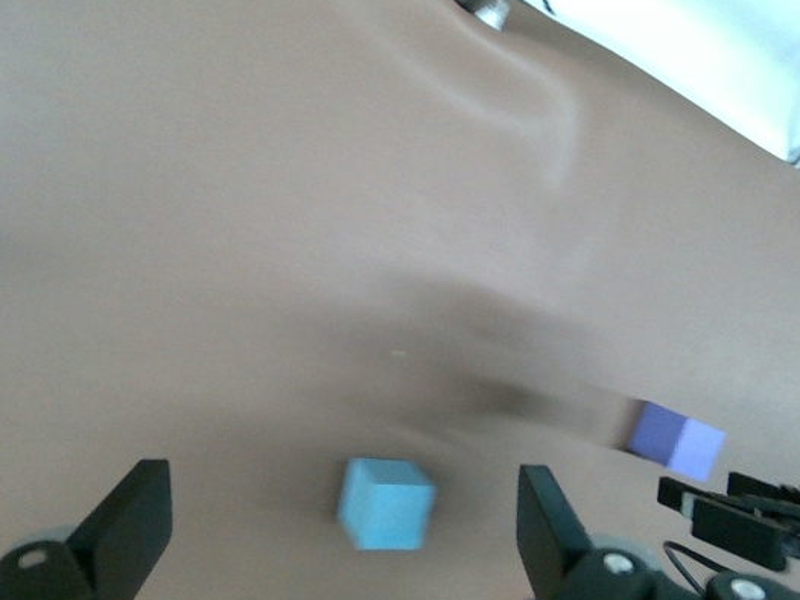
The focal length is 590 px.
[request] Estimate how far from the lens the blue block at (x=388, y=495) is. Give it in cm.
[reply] roughly 52.0 centimeters
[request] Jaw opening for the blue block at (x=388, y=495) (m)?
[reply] roughly 0.086 meters
